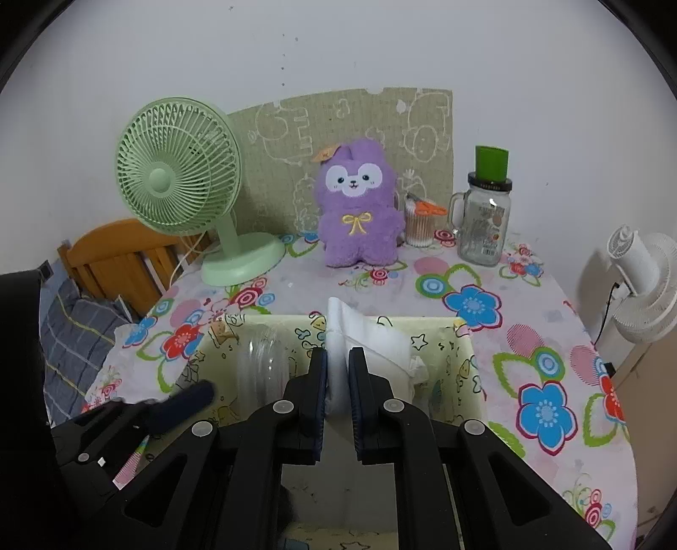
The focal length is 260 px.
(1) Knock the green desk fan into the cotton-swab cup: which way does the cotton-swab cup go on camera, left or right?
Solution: Right
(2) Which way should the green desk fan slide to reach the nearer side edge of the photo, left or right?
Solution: Left
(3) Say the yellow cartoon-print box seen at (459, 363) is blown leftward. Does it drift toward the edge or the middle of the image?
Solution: The middle
